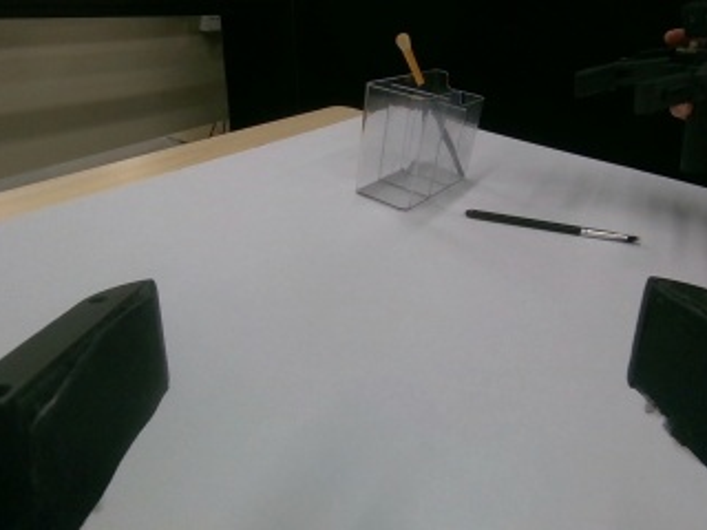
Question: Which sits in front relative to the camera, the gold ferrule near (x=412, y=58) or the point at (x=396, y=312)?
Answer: Looks like the point at (x=396, y=312).

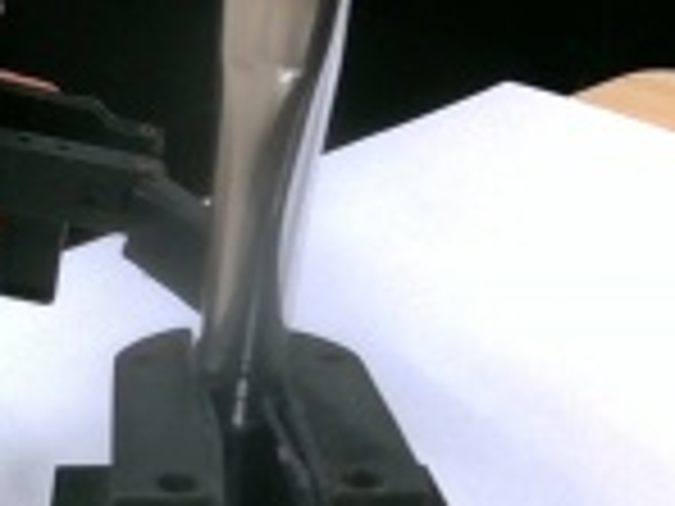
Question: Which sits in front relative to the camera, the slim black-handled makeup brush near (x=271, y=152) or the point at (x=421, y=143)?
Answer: Looks like the slim black-handled makeup brush near (x=271, y=152).

